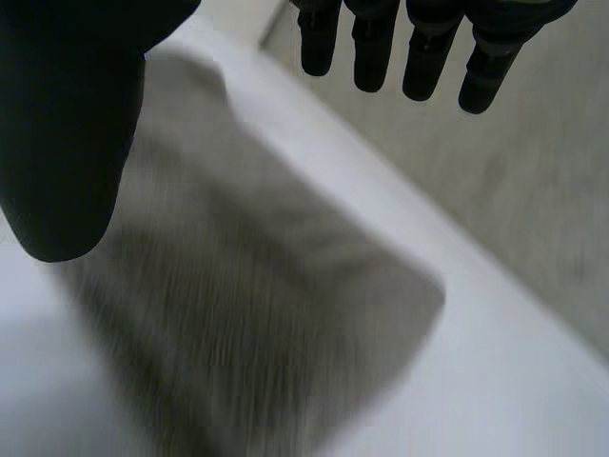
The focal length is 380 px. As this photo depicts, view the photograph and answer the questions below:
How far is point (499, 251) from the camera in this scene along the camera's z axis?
0.589 meters

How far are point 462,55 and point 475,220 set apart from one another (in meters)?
0.273

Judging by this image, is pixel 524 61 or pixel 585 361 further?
pixel 524 61

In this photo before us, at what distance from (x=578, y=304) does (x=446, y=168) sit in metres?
0.276

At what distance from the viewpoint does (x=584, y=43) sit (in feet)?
1.692

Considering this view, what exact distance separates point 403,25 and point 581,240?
1.517 feet

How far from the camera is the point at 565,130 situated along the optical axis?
532mm

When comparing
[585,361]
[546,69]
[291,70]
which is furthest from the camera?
[291,70]

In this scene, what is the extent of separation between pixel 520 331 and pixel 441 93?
1.364 ft

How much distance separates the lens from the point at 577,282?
1.731 feet

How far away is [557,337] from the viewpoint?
1.490 ft

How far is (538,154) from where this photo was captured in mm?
553

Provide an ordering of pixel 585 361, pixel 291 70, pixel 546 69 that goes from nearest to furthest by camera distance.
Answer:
pixel 585 361
pixel 546 69
pixel 291 70

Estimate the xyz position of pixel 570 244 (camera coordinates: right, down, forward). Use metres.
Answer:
(0.385, 0.027, 0.531)

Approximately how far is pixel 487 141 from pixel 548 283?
0.234 metres

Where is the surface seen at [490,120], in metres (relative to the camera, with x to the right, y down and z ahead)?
(0.301, -0.167, 0.592)

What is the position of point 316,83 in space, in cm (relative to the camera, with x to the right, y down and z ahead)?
(3.2, -30.2, 79.6)

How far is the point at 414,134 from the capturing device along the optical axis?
2.193 feet

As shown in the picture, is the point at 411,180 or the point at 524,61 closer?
the point at 524,61

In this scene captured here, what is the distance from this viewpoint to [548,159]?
0.545 m

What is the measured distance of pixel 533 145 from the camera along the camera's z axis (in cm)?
55.6

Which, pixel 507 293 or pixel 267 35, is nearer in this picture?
pixel 507 293
